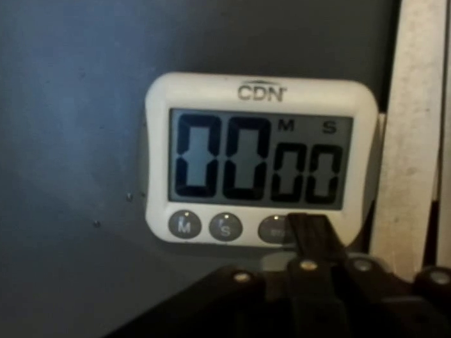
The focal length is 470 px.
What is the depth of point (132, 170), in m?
0.193
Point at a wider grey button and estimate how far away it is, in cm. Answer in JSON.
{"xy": [275, 232], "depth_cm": 17.1}
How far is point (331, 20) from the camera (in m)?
0.174
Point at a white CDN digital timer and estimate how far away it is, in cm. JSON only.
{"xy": [258, 143], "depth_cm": 16.2}
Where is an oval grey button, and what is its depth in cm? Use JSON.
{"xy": [226, 226], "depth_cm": 17.1}
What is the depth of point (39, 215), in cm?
20.0
